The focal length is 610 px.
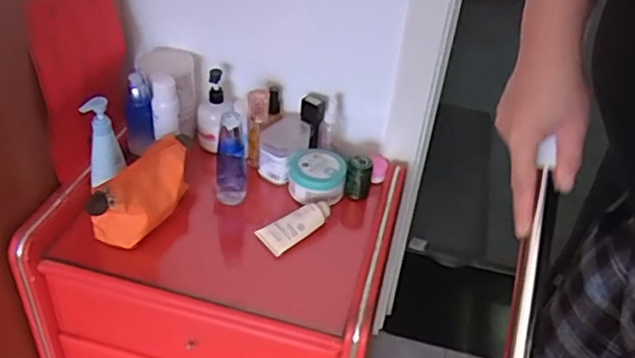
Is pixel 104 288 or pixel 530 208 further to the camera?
pixel 104 288

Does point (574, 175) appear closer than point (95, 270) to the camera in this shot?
Yes

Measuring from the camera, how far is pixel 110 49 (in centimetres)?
105.4

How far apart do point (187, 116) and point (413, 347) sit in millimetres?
704

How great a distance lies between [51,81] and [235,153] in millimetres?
313

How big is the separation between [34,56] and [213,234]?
18.30 inches

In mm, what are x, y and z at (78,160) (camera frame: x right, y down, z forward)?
(-395, -31, 1003)

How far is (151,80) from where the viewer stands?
999 millimetres

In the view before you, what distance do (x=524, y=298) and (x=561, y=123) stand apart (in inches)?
5.82

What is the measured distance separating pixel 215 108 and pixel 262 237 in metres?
0.252

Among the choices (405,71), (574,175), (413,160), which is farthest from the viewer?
(413,160)

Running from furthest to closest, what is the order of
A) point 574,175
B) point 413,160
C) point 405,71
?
point 413,160 → point 405,71 → point 574,175

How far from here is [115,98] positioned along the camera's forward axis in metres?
1.090

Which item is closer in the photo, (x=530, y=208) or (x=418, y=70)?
(x=530, y=208)

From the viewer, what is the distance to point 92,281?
34.24 inches

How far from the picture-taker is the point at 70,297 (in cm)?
90.0

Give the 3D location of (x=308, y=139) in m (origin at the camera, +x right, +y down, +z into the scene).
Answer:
(-0.015, -0.067, 1.041)

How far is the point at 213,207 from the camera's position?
3.851 feet

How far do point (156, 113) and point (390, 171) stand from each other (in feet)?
1.341

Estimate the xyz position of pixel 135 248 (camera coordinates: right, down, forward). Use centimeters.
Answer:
(-27.3, 10.4, 91.0)

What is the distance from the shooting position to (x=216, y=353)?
35.21 inches

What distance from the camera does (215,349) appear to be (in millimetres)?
890

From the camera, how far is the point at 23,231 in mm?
864
